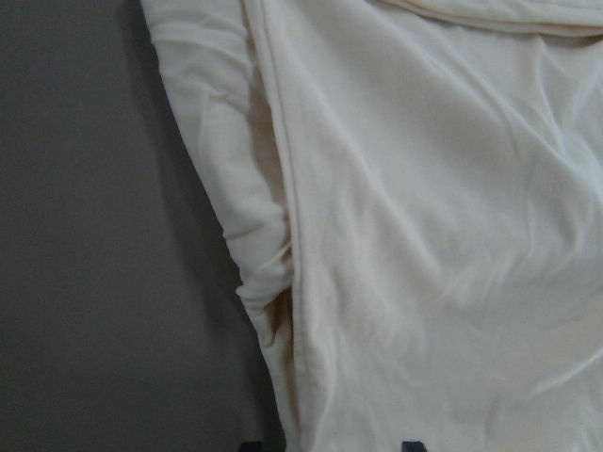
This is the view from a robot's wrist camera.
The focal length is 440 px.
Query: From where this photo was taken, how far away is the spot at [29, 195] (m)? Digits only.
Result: 0.168
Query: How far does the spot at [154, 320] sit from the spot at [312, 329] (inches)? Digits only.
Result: 2.5
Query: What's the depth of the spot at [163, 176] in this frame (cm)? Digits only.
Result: 18.4
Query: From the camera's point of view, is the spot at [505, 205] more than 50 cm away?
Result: No.
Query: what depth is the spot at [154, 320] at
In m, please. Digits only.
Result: 0.174
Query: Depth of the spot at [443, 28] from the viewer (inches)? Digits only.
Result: 9.5
